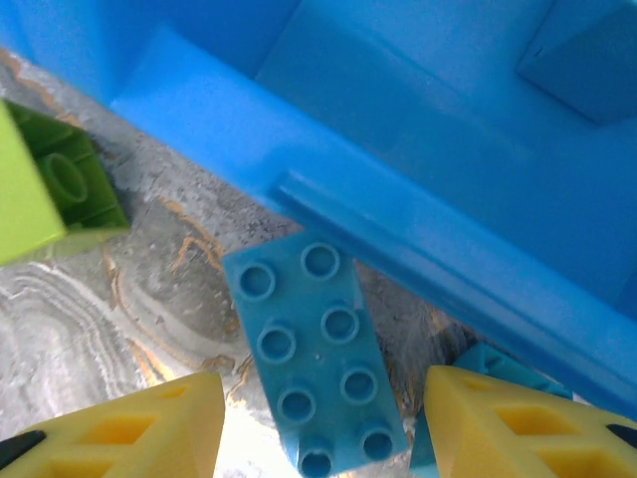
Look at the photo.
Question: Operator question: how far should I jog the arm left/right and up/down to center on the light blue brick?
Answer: 0.002 metres to the left and 0.007 metres up

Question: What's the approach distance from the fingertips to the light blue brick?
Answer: 0.006 metres

